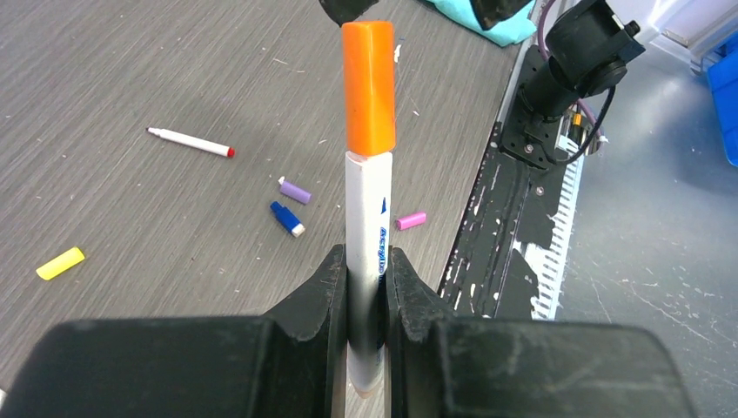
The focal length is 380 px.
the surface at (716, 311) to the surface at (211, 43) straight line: 67.6 centimeters
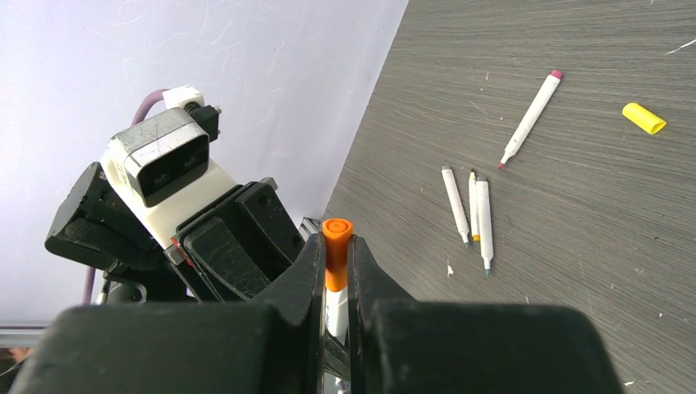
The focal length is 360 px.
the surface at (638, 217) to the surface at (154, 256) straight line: 38.5 centimeters
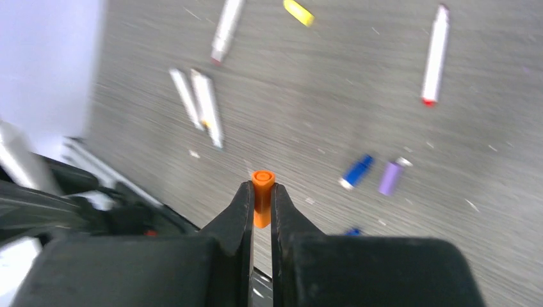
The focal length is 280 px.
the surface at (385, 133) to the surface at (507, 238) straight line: 12.8 centimeters
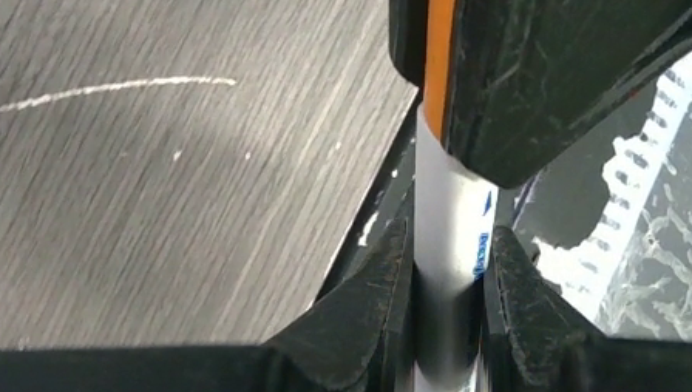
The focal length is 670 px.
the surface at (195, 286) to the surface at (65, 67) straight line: 8.3 centimeters
